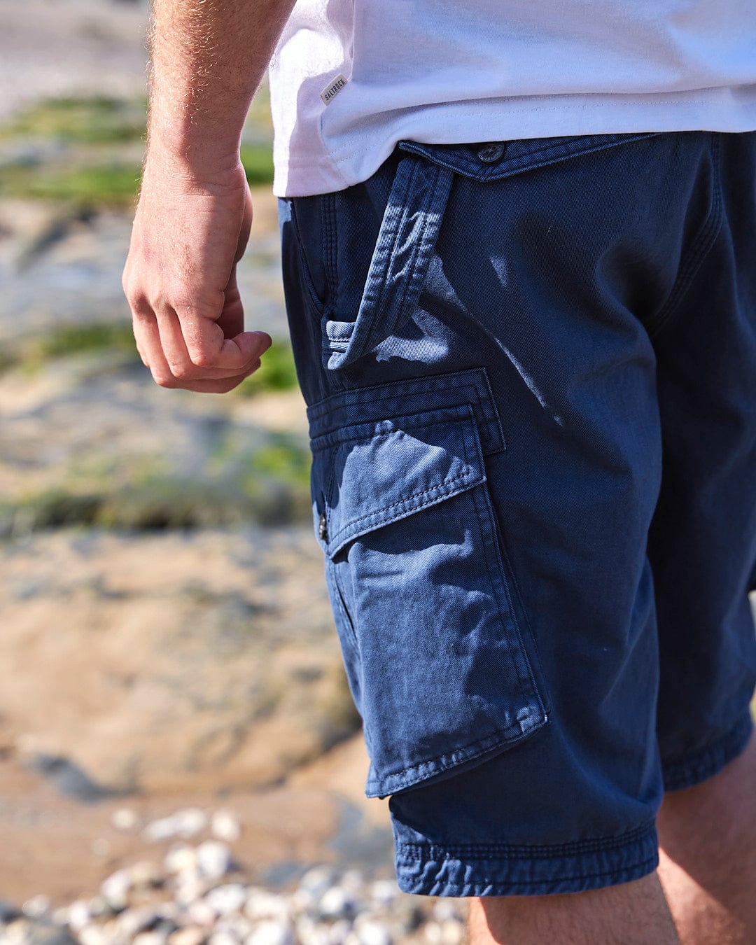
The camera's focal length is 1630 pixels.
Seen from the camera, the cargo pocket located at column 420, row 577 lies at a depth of 1073 mm.
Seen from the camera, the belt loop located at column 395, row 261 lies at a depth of 1049 mm.
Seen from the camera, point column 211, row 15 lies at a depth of 1042 mm.
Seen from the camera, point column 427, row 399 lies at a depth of 1078 mm.
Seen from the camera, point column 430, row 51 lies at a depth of 1048 mm.
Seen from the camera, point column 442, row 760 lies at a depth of 1079 mm.
